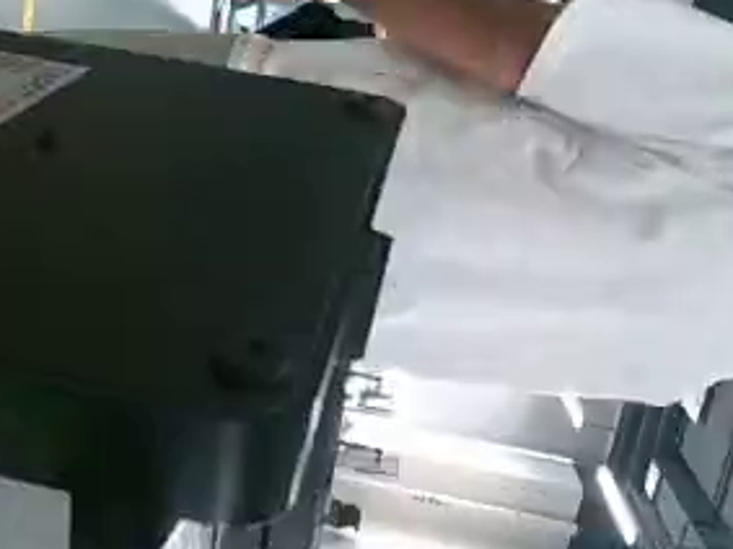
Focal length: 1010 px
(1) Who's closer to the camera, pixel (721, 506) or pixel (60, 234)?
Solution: pixel (60, 234)
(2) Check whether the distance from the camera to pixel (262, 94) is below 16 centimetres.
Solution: No.
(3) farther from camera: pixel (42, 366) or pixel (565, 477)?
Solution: pixel (565, 477)
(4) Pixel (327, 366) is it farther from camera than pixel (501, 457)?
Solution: No.
